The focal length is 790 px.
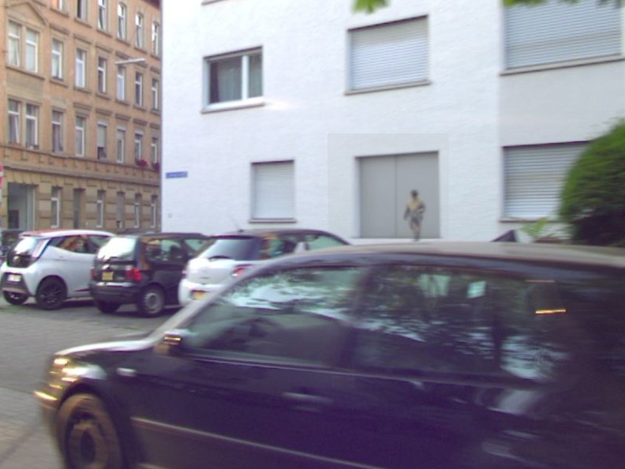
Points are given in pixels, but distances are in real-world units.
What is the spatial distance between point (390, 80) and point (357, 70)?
2.89ft

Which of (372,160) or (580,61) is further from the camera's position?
(372,160)

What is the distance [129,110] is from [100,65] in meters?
3.38

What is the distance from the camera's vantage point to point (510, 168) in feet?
51.0

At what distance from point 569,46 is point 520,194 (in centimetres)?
274

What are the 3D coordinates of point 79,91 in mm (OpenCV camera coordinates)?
(-11675, -6937, 38240)

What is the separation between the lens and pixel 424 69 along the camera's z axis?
54.3 ft

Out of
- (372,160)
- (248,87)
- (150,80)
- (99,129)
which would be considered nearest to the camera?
(372,160)

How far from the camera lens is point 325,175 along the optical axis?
17.8m

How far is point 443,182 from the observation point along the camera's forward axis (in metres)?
16.2

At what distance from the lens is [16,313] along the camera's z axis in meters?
13.5

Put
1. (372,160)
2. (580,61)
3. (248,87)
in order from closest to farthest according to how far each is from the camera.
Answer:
(580,61) < (372,160) < (248,87)

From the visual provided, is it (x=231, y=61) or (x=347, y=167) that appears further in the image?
(x=231, y=61)

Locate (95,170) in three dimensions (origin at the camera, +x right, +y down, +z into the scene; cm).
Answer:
(-1132, -323, 3991)

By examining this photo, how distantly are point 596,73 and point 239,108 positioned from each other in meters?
8.26

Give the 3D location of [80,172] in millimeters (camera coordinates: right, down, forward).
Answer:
(-11691, -3018, 38466)

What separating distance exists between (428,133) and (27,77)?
23790 mm

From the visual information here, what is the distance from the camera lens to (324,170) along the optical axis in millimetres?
17819

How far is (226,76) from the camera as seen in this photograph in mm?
19993

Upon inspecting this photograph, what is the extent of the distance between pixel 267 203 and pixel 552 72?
23.2 feet

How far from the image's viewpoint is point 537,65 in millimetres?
15249

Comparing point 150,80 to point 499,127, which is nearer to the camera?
point 499,127

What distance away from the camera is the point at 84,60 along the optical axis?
3904 cm
